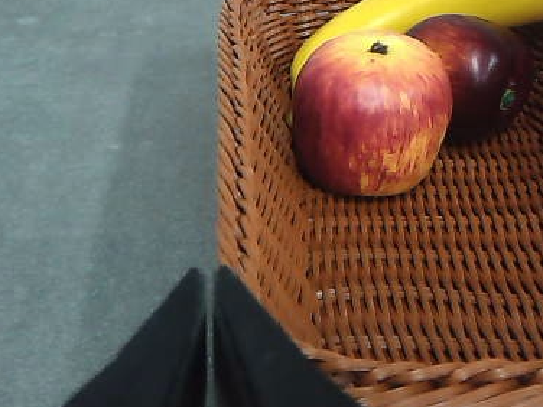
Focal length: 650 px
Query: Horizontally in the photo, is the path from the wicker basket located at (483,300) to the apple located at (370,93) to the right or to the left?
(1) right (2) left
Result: 2
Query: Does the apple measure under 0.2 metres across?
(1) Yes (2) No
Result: 1
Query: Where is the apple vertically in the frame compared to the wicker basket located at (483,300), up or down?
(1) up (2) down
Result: 1
